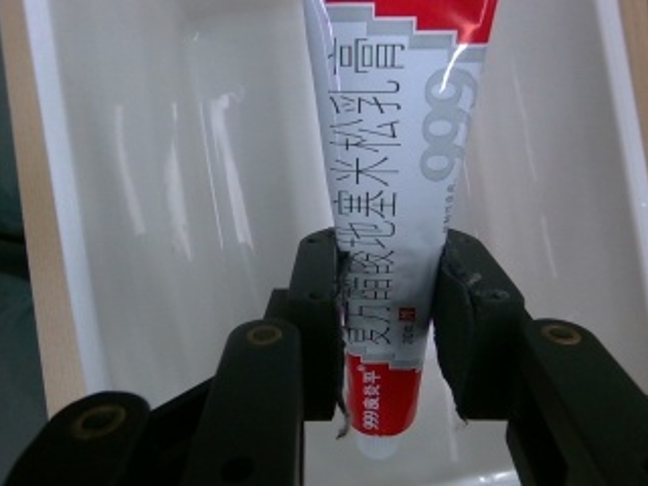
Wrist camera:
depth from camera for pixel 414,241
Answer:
The distance between the camera and pixel 414,241 comes out to 0.090 m.
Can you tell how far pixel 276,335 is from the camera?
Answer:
The depth of pixel 276,335 is 0.072 m.
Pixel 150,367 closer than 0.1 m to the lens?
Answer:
Nope
